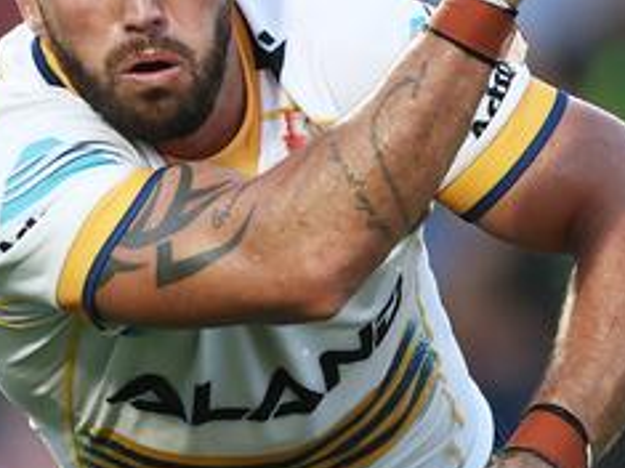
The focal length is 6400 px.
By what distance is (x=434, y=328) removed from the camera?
42.2 feet

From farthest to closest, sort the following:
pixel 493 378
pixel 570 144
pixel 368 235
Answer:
pixel 493 378
pixel 570 144
pixel 368 235

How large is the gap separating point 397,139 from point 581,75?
13193 millimetres

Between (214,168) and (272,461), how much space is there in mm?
1237

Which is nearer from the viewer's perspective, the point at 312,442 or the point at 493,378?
the point at 312,442

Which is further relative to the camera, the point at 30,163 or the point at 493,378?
the point at 493,378

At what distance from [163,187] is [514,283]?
10160mm

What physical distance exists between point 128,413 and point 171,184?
1.23 m

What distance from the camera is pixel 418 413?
497 inches

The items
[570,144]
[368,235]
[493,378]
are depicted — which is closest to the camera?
[368,235]

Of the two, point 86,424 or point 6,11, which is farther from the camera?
point 6,11

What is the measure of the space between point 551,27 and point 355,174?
14.2 meters

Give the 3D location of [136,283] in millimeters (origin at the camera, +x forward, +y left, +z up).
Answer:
(10850, 297, -83)

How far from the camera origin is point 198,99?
457 inches

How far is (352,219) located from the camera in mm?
10532

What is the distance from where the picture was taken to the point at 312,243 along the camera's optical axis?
10587 millimetres

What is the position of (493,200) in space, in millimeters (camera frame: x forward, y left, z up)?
(12309, -348, 64)

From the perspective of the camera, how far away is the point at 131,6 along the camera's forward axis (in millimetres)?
11284

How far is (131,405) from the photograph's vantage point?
39.8 ft

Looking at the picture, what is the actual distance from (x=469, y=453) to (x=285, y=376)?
912 millimetres

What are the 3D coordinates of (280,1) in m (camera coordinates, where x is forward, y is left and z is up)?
(12.26, 0.06, 0.45)

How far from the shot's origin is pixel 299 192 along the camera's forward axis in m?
10.6

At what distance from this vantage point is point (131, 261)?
1087cm
